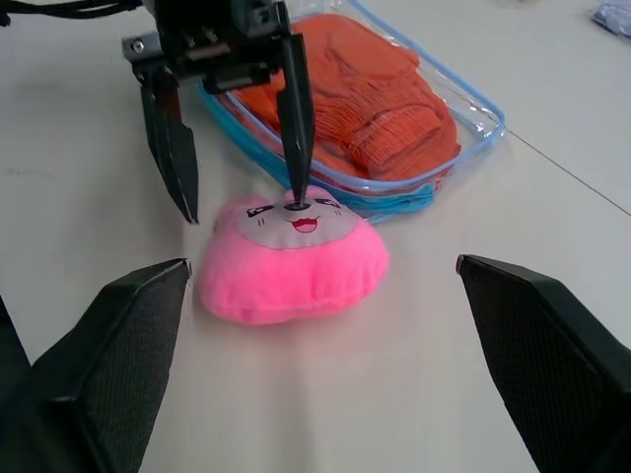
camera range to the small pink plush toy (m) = 0.178
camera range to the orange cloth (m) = 0.302
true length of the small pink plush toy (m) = 0.090
